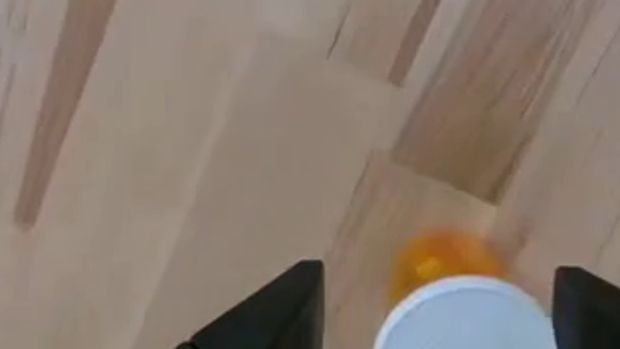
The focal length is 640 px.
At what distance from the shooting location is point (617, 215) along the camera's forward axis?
19.4 centimetres

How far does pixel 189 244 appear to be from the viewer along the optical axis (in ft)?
0.700

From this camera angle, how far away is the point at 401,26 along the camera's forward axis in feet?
0.641

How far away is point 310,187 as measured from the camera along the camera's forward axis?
0.674ft

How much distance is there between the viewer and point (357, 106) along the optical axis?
200 millimetres

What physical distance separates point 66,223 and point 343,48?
0.346ft

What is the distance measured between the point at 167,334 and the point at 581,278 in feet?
0.511

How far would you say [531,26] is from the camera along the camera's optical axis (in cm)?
19.0

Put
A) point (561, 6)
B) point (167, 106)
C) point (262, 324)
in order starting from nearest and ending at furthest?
point (262, 324), point (561, 6), point (167, 106)

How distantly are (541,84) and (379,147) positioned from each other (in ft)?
0.177

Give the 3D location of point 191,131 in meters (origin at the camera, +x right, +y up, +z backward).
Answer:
(-0.036, 0.013, -0.208)

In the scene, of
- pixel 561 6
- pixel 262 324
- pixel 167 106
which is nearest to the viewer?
pixel 262 324

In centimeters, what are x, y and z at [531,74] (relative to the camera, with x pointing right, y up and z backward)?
(6.9, 3.1, -19.2)

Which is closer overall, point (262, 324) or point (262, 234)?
point (262, 324)

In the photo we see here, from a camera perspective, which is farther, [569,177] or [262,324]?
[569,177]

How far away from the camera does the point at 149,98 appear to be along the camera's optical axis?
0.684 ft

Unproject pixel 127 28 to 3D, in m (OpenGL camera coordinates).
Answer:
(-0.055, 0.045, -0.206)

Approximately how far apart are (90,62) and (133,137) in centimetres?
2.6

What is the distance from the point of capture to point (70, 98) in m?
0.212

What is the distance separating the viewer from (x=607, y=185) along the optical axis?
0.193 metres

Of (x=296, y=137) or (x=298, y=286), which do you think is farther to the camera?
(x=296, y=137)

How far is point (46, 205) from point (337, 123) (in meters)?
0.098

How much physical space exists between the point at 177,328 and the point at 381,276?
0.229ft
